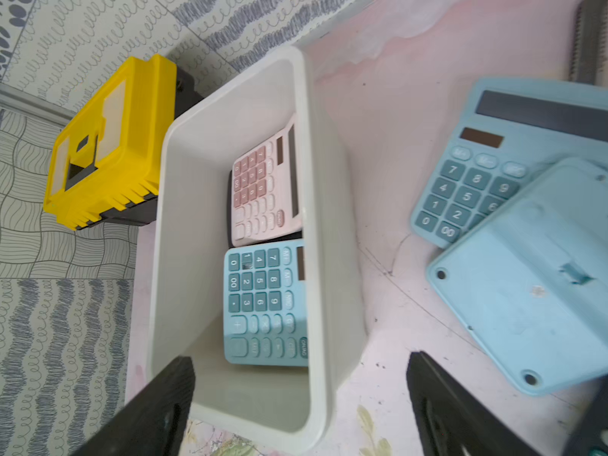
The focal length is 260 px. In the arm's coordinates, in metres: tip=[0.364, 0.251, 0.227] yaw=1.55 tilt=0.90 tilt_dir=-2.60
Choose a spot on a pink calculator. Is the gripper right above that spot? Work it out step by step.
Pink calculator: at (266, 189)
Spot straight below the gripper: (414, 323)
Gap right in the picture ≈ -0.135 m
Gap up in the picture ≈ 0.140 m
Picture right, in the arm's axes = (cos(yaw), sin(yaw)) = (cos(1.55), sin(1.55)) = (0.021, 1.000)
Picture up, in the arm's axes = (-sin(yaw), cos(yaw)) = (-1.000, 0.021)
Move = gap right × picture right + gap up × picture up = -0.135 × (0.021, 1.000) + 0.140 × (-1.000, 0.021) = (-0.143, -0.132) m
Goal = tip + move = (0.364, 0.251) + (-0.143, -0.132) = (0.221, 0.119) m
Distance to move = √((-0.143)² + (-0.132)²) = 0.195 m
Lined up (within 0.02 m)? 0.195 ≥ 0.02, so no
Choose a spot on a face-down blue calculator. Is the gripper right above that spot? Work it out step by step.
Face-down blue calculator: at (560, 277)
Spot straight below the gripper: (414, 323)
Gap right in the picture ≈ 0.109 m
Gap up in the picture ≈ 0.038 m
Picture right, in the arm's axes = (cos(yaw), sin(yaw)) = (cos(1.55), sin(1.55)) = (0.021, 1.000)
Picture up, in the arm's axes = (-sin(yaw), cos(yaw)) = (-1.000, 0.021)
Move = gap right × picture right + gap up × picture up = 0.109 × (0.021, 1.000) + 0.038 × (-1.000, 0.021) = (-0.036, 0.110) m
Goal = tip + move = (0.364, 0.251) + (-0.036, 0.110) = (0.328, 0.361) m
Distance to move = √((-0.036)² + 0.110²) = 0.116 m
Lined up (within 0.02 m)? 0.116 ≥ 0.02, so no
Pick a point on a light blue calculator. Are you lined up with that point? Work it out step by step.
Light blue calculator: at (264, 304)
Spot straight below the gripper: (414, 323)
Gap right in the picture ≈ -0.131 m
Gap up in the picture ≈ 0.017 m
Picture right, in the arm's axes = (cos(yaw), sin(yaw)) = (cos(1.55), sin(1.55)) = (0.021, 1.000)
Picture up, in the arm's axes = (-sin(yaw), cos(yaw)) = (-1.000, 0.021)
Move = gap right × picture right + gap up × picture up = -0.131 × (0.021, 1.000) + 0.017 × (-1.000, 0.021) = (-0.020, -0.131) m
Goal = tip + move = (0.364, 0.251) + (-0.020, -0.131) = (0.344, 0.120) m
Distance to move = √((-0.020)² + (-0.131)²) = 0.133 m
Lined up (within 0.02 m)? 0.133 ≥ 0.02, so no
